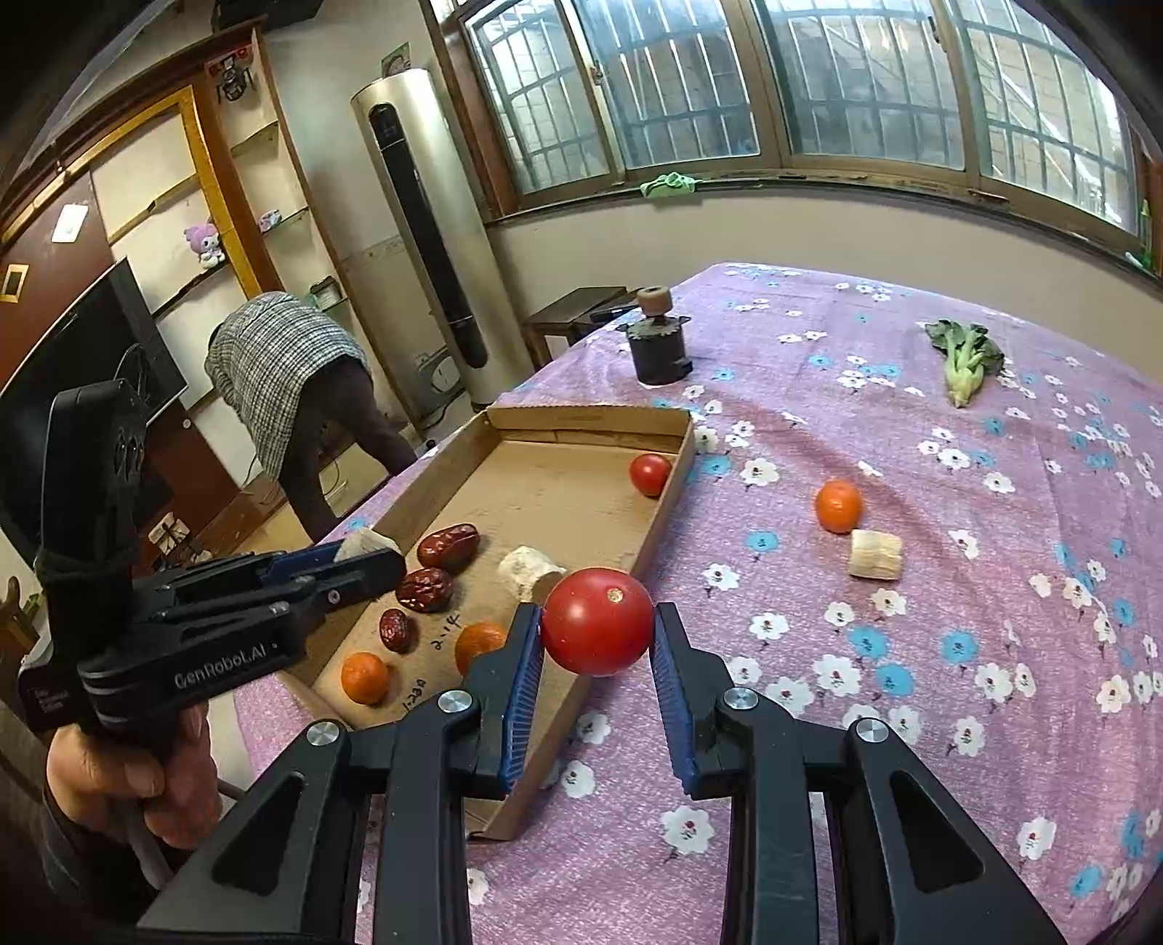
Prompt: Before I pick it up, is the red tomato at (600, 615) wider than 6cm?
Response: No

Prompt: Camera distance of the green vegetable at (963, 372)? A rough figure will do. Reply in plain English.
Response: The distance between the lens and the green vegetable at (963, 372) is 30cm.

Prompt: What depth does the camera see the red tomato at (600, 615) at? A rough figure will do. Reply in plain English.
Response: In camera coordinates, the red tomato at (600, 615) has a depth of 11cm.

